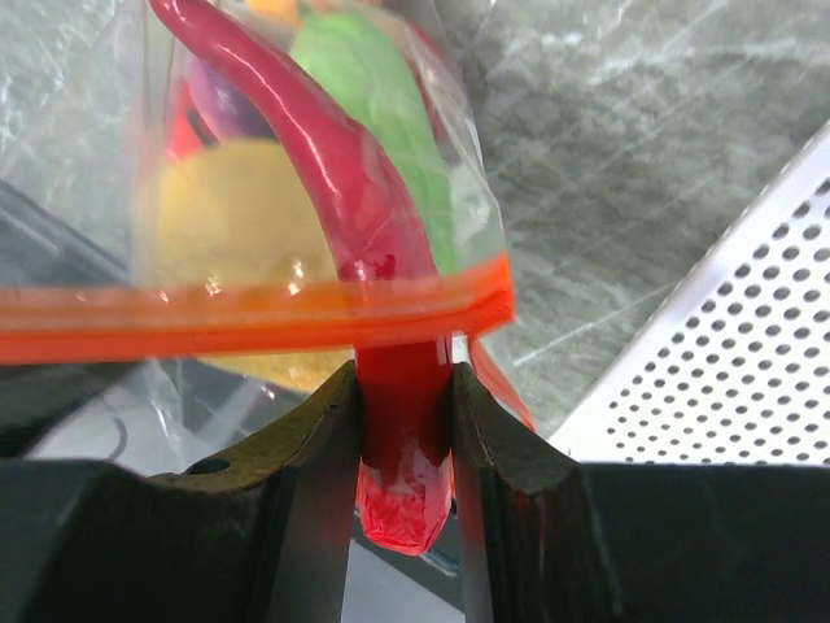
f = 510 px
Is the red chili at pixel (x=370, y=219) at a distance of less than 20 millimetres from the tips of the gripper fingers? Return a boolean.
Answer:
False
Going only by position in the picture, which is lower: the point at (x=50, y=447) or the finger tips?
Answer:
The point at (x=50, y=447)
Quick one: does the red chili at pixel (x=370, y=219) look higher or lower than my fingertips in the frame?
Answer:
Higher
